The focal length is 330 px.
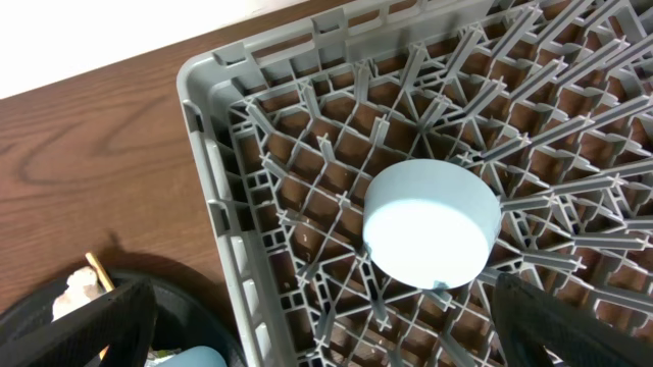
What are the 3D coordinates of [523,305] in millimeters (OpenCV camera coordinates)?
(49, 30, 80)

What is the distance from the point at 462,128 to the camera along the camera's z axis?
0.352 metres

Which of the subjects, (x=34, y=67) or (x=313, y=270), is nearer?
(x=313, y=270)

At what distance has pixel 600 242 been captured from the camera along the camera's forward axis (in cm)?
31.1

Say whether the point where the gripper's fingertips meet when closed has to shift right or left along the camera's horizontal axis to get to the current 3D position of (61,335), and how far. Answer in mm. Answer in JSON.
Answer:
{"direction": "left", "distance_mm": 50}

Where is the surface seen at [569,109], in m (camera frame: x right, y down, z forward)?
(0.264, -0.078, 0.351)

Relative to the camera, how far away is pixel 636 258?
324mm

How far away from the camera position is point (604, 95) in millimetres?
340

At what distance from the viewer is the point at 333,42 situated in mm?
333

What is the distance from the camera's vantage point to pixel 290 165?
0.374m

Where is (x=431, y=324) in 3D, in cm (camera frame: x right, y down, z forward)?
(11.0, 14.6, 33.8)

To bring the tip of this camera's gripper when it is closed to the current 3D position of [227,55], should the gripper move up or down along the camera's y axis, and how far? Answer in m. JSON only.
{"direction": "up", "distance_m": 0.152}

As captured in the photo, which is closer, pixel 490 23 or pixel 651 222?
pixel 651 222

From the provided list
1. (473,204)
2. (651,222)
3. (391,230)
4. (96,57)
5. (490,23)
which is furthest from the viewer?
(96,57)

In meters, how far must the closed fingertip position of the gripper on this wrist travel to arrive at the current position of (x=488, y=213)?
0.199

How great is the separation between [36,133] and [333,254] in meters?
0.404

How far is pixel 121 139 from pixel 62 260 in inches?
6.26

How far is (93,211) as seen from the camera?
0.394 m

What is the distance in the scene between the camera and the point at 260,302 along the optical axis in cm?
29.6

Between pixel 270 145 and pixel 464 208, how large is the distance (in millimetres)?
222

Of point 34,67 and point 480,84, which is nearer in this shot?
point 480,84

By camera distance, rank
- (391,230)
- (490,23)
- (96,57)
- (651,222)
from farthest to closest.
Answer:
(96,57) > (490,23) > (651,222) > (391,230)

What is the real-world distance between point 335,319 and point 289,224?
108 millimetres

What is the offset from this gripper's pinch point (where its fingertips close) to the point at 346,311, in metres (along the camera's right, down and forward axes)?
(0.024, 0.098, 0.244)

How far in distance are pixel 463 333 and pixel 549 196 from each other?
0.542 ft

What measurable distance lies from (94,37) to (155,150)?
0.462ft

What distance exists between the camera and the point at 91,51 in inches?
15.39
